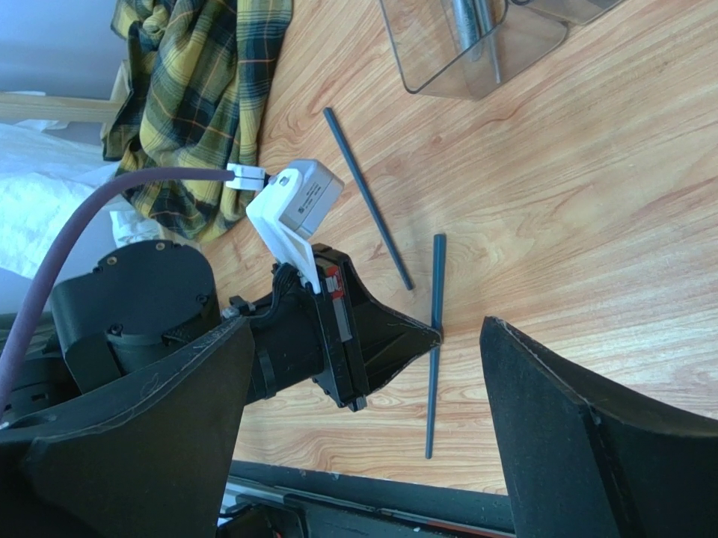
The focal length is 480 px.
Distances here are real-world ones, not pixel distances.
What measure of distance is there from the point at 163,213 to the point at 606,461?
670mm

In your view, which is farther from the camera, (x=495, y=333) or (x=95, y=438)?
(x=495, y=333)

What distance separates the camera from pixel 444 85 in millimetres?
279

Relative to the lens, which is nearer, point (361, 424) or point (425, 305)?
point (425, 305)

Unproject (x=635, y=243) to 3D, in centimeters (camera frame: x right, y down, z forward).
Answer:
(14.8, -1.3, 25.4)

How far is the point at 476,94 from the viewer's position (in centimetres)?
30.8

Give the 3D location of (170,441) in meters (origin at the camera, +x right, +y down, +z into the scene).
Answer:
(-0.035, 0.032, 0.089)

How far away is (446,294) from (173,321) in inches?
8.46

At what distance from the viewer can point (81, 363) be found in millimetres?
207

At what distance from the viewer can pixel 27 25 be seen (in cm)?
72.1

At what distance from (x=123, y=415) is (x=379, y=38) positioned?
37.9cm

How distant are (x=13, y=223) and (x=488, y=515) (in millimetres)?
591

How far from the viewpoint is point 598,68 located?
0.26m

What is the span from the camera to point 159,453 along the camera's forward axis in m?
0.08

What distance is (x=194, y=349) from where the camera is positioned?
0.369ft

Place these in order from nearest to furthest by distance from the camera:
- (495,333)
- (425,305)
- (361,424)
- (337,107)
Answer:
(495,333) → (425,305) → (337,107) → (361,424)

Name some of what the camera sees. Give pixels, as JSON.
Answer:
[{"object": "clear compartment tray", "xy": [432, 62]}]

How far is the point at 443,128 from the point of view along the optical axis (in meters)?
0.35
